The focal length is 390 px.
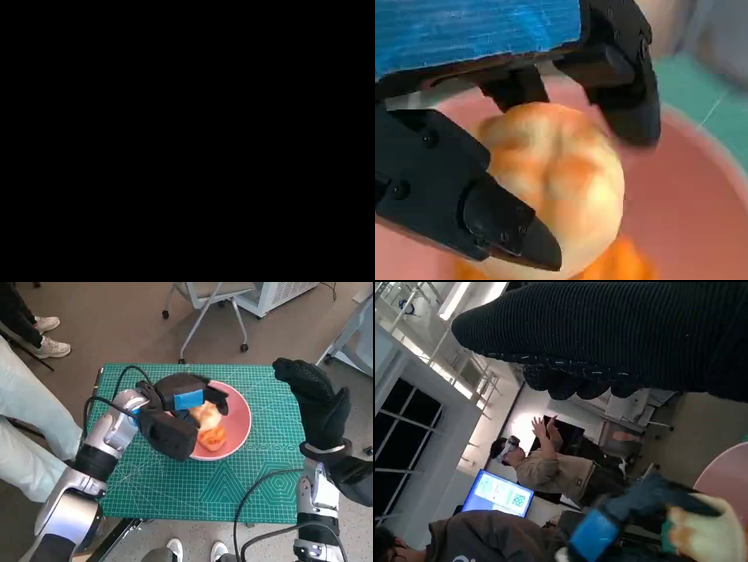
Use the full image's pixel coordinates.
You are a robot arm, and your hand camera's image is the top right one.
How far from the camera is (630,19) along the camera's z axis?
11.6cm

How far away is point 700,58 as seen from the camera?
104.3cm

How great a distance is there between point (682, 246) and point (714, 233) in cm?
2.8

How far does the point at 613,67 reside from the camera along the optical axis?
113 mm

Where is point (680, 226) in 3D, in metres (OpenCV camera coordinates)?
(0.072, 0.052, 0.235)

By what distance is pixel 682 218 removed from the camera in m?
0.235

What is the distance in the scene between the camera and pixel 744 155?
351 mm

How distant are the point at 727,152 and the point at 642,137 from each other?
0.235 m

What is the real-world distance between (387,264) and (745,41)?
99.8 centimetres

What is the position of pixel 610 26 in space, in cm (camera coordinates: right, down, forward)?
(1.4, -3.2, 10.6)

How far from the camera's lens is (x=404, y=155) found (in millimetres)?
78

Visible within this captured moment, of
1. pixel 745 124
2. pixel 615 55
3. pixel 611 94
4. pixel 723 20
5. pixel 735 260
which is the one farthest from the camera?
pixel 723 20

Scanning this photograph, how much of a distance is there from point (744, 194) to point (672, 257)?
0.064 metres

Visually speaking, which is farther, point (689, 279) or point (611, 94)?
point (689, 279)

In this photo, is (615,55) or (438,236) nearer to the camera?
(438,236)

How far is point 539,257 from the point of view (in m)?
0.111

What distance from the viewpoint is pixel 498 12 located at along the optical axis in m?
0.066
